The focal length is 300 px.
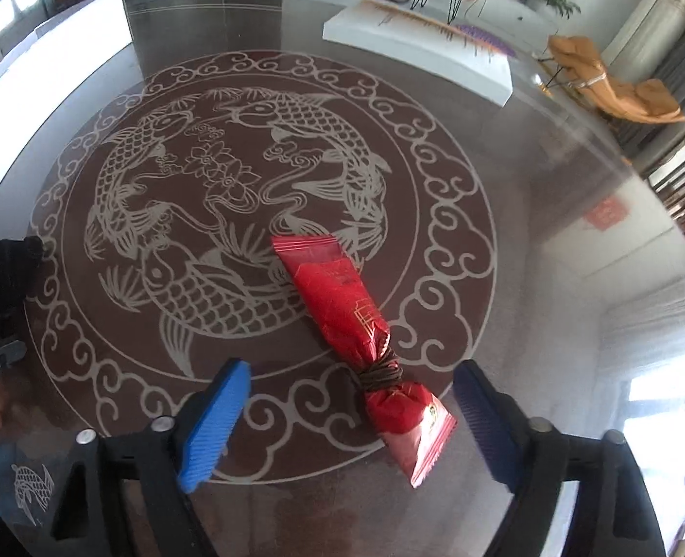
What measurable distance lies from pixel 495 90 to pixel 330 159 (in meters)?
0.208

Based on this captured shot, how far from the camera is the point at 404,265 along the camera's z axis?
0.163m

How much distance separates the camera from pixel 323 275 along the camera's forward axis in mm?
128

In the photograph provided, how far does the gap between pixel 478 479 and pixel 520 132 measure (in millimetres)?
296

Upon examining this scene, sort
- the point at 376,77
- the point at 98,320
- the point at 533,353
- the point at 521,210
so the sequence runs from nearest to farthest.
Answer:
the point at 98,320
the point at 533,353
the point at 521,210
the point at 376,77

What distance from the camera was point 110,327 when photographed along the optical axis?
129 millimetres

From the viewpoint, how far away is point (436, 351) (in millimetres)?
148

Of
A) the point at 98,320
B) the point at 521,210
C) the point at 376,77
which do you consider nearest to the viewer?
the point at 98,320

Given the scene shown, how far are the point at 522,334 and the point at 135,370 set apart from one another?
0.222 meters

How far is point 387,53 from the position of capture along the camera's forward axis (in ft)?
0.801

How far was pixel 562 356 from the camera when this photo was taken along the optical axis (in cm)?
15.7

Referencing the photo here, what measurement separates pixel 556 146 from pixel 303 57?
279 mm

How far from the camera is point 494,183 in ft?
0.649

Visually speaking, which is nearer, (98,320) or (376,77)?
(98,320)

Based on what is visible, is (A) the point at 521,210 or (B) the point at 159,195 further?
(A) the point at 521,210

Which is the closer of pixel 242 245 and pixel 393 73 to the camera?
pixel 242 245

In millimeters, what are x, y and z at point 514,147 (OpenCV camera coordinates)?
(156, -121, 221)

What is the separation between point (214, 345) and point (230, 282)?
0.033 metres

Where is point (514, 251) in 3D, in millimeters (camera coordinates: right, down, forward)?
(116, -19, 178)

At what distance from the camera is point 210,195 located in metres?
0.163

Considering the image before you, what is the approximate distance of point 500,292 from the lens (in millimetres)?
166

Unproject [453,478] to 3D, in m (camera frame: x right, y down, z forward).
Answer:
(0.058, 0.106, 0.125)

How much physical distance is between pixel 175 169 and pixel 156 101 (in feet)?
0.335
